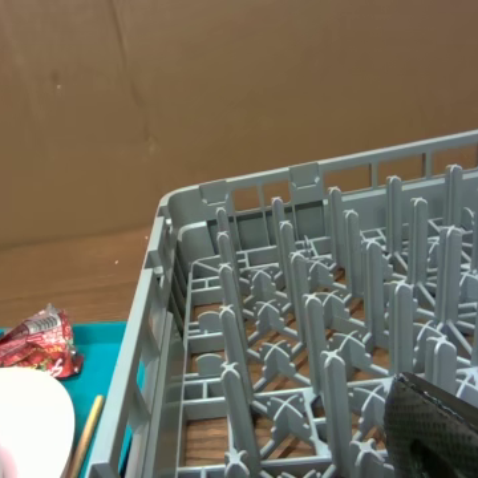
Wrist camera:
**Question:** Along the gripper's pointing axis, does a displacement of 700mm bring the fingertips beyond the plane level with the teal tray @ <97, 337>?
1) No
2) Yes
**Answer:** 2) Yes

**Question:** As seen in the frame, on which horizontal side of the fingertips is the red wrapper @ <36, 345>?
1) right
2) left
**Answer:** 2) left

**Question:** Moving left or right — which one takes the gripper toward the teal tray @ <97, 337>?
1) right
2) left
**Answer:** 2) left

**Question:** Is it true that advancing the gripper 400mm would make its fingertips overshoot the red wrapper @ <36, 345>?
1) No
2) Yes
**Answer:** 2) Yes

